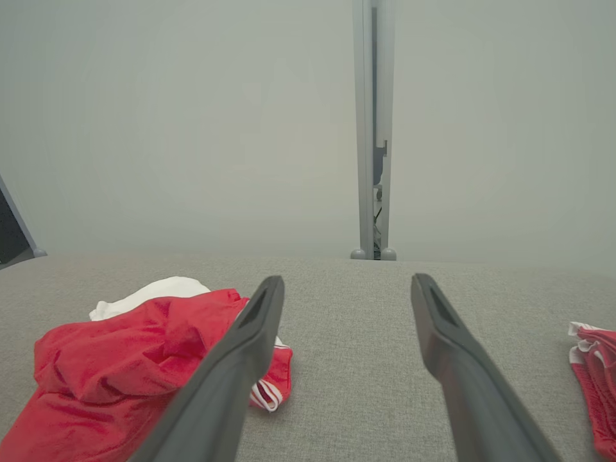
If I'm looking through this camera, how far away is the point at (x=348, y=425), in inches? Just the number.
9.0

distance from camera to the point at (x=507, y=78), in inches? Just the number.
22.6

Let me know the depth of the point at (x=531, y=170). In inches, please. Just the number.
24.4

